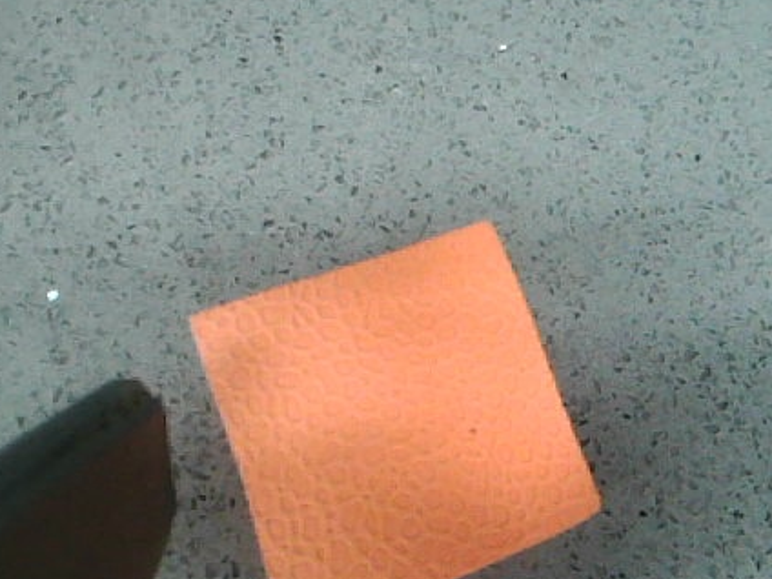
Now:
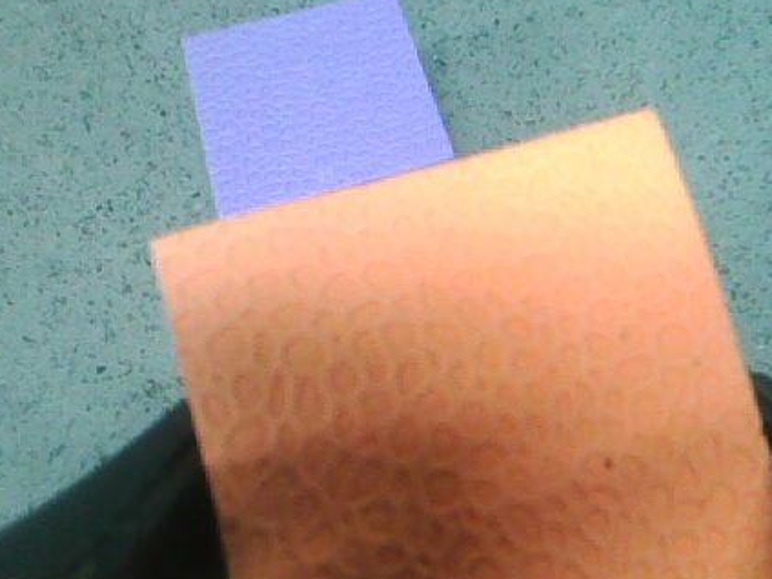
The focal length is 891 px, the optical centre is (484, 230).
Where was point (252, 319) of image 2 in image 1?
moved
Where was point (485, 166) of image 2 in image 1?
moved
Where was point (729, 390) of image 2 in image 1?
moved
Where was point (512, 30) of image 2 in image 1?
out of view
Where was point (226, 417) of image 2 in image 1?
moved
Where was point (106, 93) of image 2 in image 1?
out of view
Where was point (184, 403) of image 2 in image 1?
on the gripper
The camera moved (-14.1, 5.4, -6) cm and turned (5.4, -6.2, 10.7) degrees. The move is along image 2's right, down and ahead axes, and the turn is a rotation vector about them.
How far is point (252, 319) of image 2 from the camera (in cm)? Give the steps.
In image 1: it moved, so can't triangulate
Depth by eye ≈ 9.3 cm
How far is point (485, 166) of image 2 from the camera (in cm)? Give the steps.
In image 1: it moved, so can't triangulate
Depth by eye ≈ 10.0 cm
